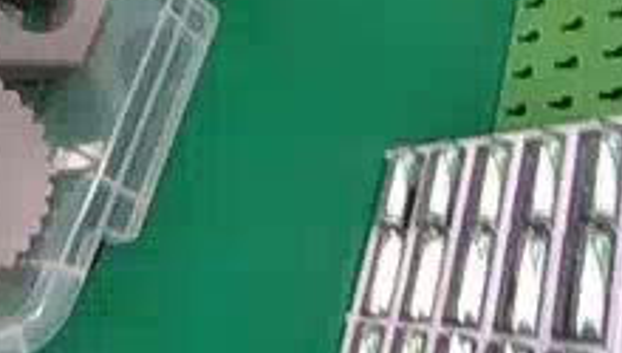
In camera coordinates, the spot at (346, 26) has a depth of 0.597 meters.
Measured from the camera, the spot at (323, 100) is 0.566 meters away.
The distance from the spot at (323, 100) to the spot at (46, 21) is 0.262 meters.
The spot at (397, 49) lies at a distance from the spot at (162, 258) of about 0.338 meters.
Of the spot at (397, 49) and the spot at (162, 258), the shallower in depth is the spot at (162, 258).
